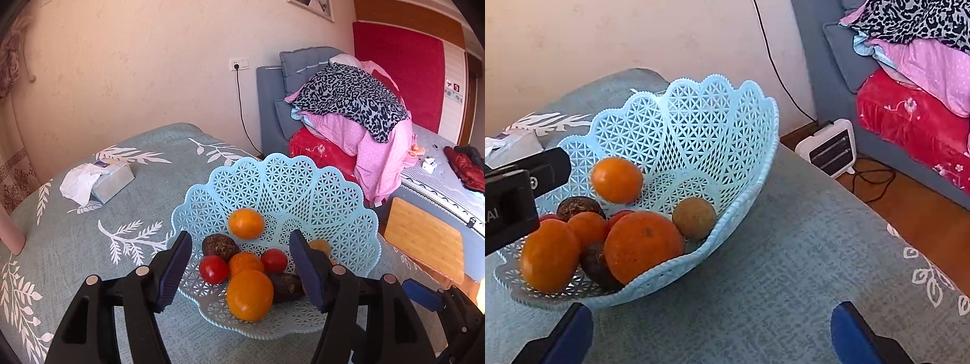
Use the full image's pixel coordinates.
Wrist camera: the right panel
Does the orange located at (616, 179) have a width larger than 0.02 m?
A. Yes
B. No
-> A.
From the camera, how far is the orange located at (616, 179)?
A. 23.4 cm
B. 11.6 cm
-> A.
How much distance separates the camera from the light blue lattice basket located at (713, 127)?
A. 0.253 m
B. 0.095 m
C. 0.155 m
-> A.
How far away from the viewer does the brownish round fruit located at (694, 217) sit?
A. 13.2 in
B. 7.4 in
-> B.
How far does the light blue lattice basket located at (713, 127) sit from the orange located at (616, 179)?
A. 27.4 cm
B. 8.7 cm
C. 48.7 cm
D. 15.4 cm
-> B.
